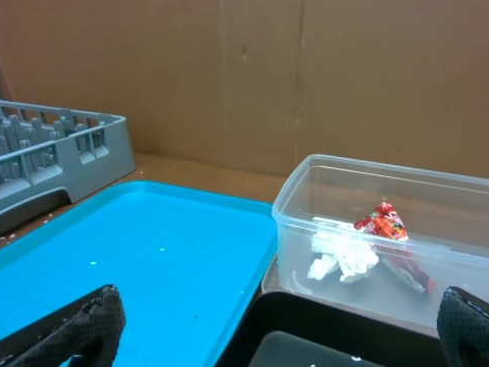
Left/right offset of the red wrapper located at [382, 223] with respect to the end effector?
Answer: 130 millimetres right
How far forward until the jaws are level with the red wrapper located at [382, 223]?
Answer: About 291 millimetres
